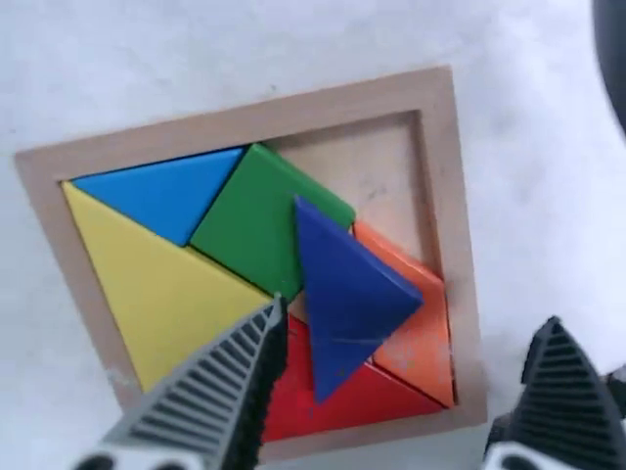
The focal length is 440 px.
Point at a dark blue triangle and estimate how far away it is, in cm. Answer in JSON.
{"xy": [342, 294], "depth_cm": 13.0}
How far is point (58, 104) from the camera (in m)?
0.125
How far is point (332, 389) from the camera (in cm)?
14.4
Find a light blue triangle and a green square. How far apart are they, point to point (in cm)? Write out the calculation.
Light blue triangle: pixel (161, 192), depth ≈ 12.5 cm
Green square: pixel (248, 225), depth ≈ 12.8 cm
Offset in the image plane ≈ 2.6 cm
Depth offset = 12.8 − 12.5 = 0.3 cm
Straight-line distance = √(offset in the image plane² + depth offset²) = √(2.6² + 0.3²) = 2.6 cm
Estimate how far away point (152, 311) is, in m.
0.135
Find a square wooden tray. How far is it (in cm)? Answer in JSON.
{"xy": [246, 111], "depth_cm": 12.0}
